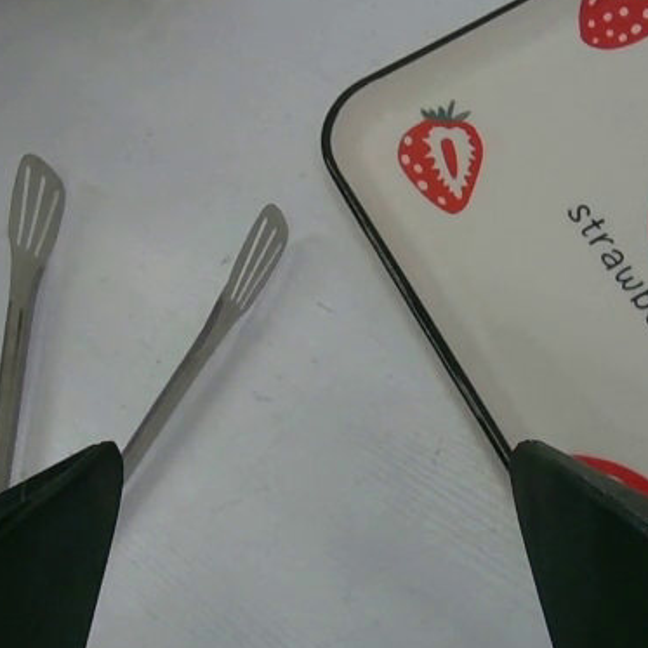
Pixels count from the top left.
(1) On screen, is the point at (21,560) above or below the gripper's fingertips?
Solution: below
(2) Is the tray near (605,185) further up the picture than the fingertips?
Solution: yes
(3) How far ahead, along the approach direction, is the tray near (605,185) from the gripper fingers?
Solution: about 21.7 cm
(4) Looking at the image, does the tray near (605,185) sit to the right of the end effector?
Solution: yes
